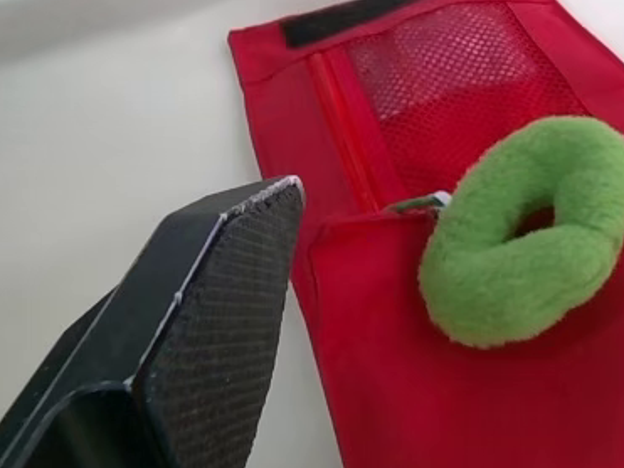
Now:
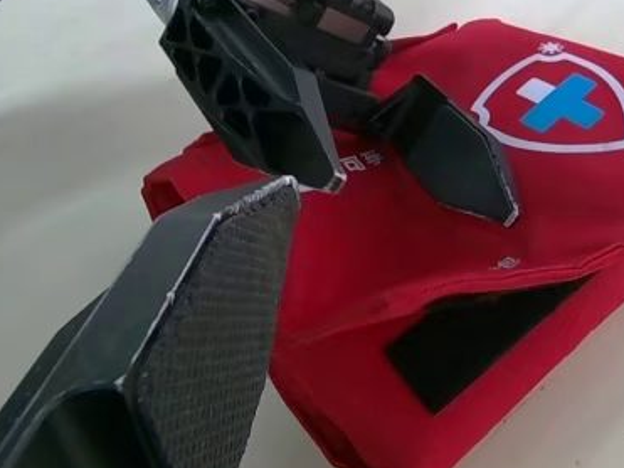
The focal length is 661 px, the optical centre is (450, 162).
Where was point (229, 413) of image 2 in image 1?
on the gripper
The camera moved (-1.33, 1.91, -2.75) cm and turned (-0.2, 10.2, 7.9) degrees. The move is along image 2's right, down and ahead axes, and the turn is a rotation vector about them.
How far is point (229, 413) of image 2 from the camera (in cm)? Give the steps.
Match in image 1: it moves with the camera, so can't triangulate
Depth ≈ 7.3 cm
